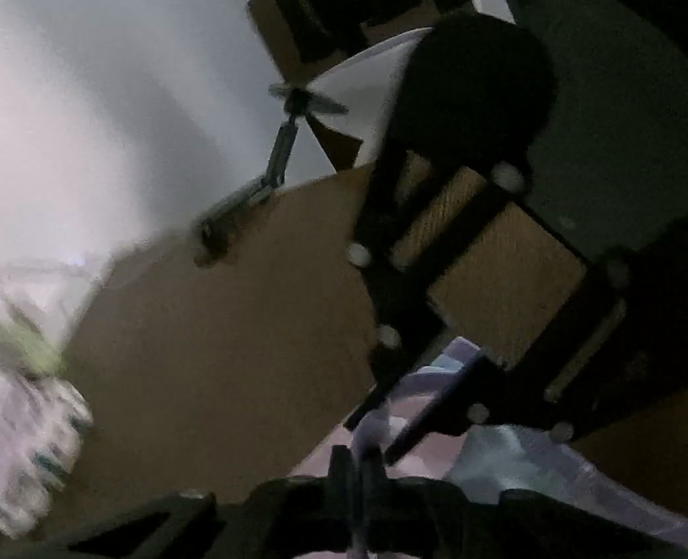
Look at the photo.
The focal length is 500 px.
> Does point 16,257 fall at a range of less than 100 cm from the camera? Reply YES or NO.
YES
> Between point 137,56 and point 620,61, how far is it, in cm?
93.2 cm
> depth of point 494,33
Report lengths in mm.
108 mm
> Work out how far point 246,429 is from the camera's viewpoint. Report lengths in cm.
29.7 cm
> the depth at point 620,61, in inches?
3.6 in
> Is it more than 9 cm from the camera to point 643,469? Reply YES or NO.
YES
